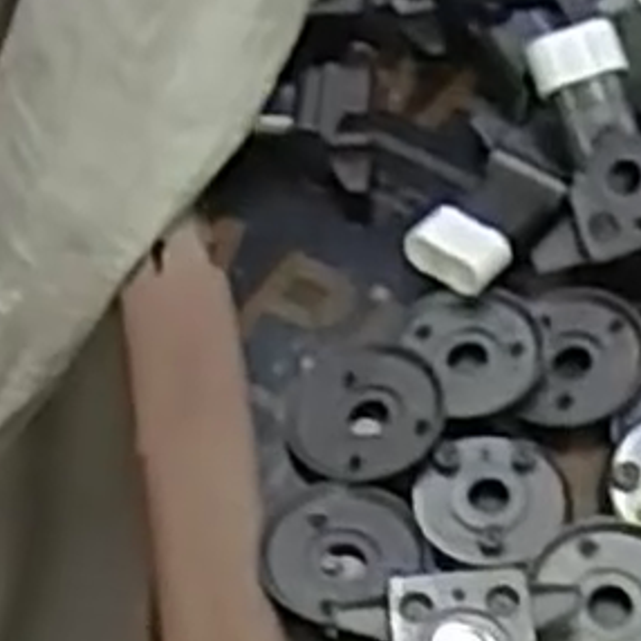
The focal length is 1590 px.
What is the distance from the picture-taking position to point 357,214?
0.477 m

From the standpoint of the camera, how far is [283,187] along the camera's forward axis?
49.7cm

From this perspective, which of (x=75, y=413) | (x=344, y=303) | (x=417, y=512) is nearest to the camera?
(x=417, y=512)

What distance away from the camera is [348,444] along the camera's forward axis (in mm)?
421

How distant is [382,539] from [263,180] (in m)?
0.139

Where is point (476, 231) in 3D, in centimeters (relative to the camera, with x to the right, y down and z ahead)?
(4.3, -2.4, 44.1)

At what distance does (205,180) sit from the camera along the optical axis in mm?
469

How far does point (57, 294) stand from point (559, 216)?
152 mm

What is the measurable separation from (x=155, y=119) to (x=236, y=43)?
3.2 cm

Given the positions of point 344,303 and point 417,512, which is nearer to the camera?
point 417,512

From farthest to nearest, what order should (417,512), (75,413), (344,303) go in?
(75,413) > (344,303) > (417,512)

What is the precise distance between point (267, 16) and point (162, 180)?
2.20 inches

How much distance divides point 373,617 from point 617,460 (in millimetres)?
79

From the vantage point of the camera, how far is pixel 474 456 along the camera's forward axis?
41.8 cm

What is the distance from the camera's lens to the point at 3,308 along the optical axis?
488mm

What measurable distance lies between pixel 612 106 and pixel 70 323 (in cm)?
17.2

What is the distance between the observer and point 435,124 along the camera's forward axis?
0.498 m

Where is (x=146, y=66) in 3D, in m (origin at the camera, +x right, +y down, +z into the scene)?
(-0.050, -0.073, 0.463)

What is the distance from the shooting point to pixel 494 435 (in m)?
0.420

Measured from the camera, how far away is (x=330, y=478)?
16.30 inches

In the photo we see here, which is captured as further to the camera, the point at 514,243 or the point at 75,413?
the point at 75,413

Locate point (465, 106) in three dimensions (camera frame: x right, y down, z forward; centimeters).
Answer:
(4.5, -6.7, 50.0)
